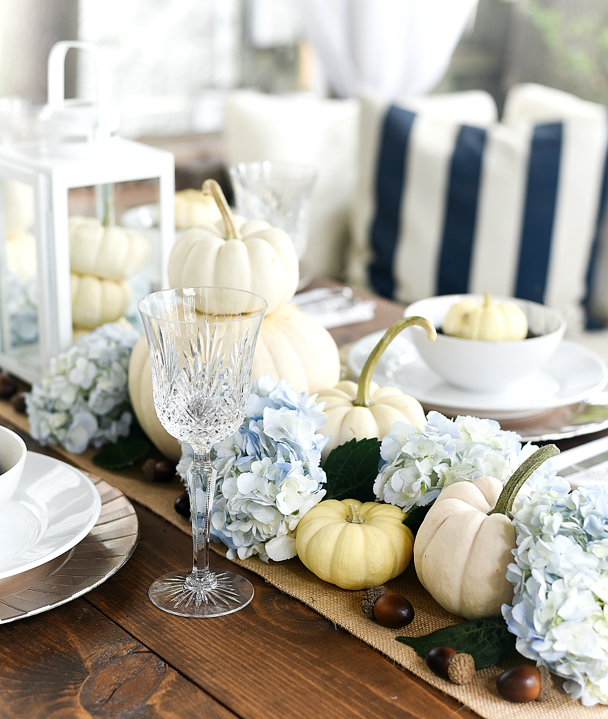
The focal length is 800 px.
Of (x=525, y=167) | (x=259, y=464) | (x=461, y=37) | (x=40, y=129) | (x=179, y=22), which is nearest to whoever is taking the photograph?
(x=259, y=464)

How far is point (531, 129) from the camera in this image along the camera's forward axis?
239 centimetres

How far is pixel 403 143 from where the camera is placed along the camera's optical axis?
8.37ft

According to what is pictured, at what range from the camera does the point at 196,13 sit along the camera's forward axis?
11.1 ft

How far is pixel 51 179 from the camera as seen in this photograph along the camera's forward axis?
1033mm

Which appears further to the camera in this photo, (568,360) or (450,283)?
(450,283)

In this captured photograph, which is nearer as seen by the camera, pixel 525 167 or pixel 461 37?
pixel 525 167

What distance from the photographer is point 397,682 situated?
2.03 ft

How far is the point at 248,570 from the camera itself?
77 cm

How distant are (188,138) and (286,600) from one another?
293cm

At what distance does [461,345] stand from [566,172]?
1495mm

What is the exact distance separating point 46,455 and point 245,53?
3.06 metres

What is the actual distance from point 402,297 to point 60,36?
1.60m

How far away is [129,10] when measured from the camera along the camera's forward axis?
10.4ft

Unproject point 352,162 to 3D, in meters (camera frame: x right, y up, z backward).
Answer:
(0.18, 0.71, -2.89)

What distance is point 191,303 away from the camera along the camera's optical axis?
2.46ft

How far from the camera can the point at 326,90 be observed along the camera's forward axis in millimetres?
3955

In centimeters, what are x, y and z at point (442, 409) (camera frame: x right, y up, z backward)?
(18, -7, -105)

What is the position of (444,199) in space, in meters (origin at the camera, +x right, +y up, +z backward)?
(0.44, 0.50, -2.52)

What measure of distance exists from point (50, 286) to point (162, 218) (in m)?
0.19

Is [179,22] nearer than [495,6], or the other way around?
[179,22]

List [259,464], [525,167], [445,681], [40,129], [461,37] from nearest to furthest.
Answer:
[445,681]
[259,464]
[40,129]
[525,167]
[461,37]

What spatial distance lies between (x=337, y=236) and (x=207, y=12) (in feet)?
4.22
